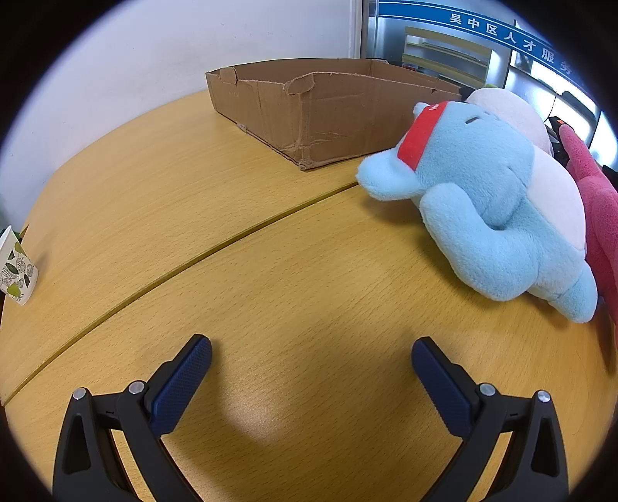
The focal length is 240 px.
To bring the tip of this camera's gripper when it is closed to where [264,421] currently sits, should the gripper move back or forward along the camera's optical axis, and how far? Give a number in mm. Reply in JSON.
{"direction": "back", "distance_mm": 37}

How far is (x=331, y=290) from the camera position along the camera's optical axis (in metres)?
0.136

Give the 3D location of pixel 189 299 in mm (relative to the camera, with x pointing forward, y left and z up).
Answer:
(130, 74, -20)

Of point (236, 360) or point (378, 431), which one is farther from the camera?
point (236, 360)

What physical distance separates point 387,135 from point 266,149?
5.27 inches

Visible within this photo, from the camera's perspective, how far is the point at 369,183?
15.0 cm

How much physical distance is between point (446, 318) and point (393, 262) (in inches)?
1.99

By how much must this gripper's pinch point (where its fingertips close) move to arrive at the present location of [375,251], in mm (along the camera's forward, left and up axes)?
(23, -44, 45)

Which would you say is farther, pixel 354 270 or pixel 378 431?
pixel 354 270

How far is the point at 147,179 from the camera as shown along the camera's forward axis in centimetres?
21.9

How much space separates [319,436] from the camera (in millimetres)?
90

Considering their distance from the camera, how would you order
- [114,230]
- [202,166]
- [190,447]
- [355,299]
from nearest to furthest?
[190,447] → [355,299] → [114,230] → [202,166]

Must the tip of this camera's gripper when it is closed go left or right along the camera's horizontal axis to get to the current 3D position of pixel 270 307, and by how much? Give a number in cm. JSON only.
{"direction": "left", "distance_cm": 2.2}

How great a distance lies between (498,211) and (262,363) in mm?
157

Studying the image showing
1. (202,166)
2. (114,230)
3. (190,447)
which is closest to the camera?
(190,447)

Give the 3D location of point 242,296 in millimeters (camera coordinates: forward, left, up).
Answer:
(133, 39, -17)

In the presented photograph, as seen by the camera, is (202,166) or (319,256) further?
(202,166)

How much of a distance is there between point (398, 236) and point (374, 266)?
3.5cm

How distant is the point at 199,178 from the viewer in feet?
0.681

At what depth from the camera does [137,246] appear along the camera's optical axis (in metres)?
0.155

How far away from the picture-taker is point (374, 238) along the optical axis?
16.0 centimetres

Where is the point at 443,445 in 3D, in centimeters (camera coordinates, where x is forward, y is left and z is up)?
(8.1, -6.8, -9.2)

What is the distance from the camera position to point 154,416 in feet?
0.177

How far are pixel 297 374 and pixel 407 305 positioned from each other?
0.241 ft

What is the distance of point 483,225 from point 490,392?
0.089 m

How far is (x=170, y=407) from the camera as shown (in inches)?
2.52

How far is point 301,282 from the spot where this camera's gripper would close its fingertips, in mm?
27
